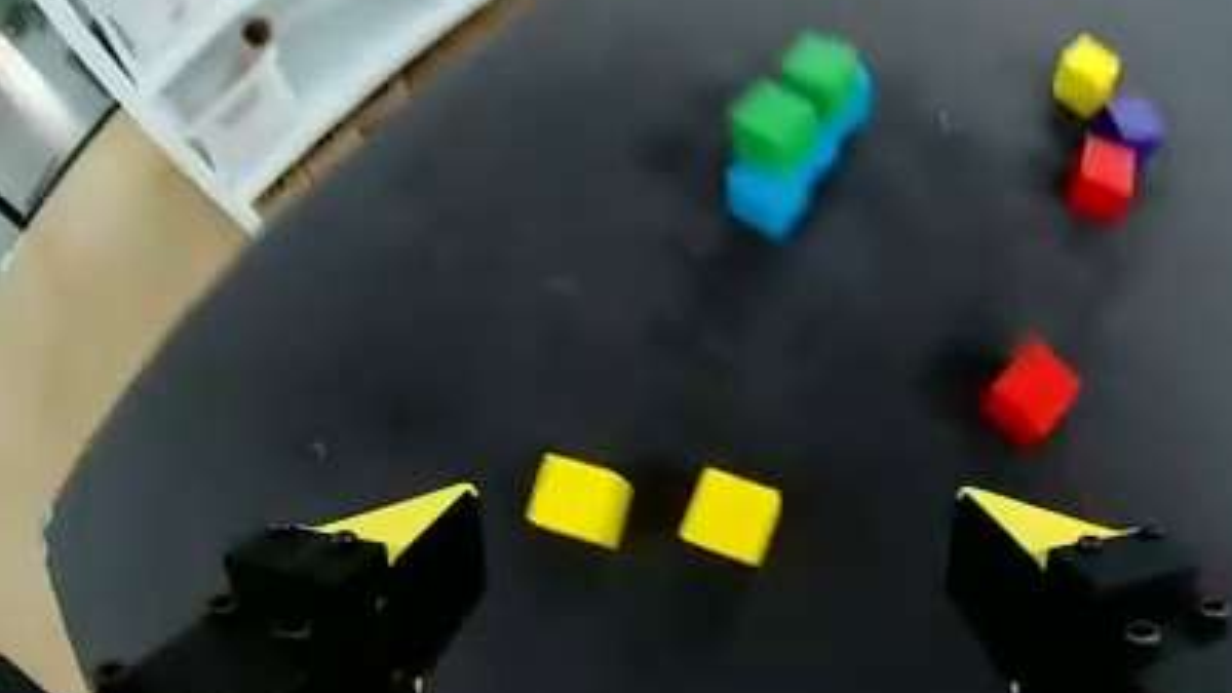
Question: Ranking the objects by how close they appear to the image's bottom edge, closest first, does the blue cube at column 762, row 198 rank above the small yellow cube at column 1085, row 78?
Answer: yes

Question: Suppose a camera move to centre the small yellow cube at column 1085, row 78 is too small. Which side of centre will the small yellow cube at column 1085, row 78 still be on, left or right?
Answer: right

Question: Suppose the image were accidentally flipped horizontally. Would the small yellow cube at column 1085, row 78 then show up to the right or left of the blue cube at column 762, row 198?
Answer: left

